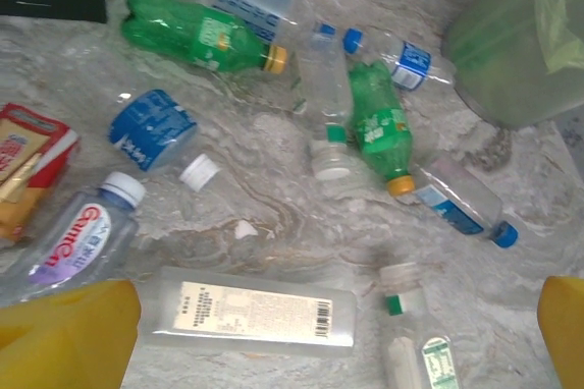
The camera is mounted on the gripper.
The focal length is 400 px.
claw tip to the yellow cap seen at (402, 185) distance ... 36.3 cm
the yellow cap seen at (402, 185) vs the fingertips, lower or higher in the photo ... Higher
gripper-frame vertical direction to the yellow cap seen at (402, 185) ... Down
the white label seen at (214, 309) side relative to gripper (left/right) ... Left
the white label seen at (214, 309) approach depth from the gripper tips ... 15.0 cm
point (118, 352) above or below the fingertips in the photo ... Below
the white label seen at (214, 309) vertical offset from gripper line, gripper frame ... 16.6 cm down
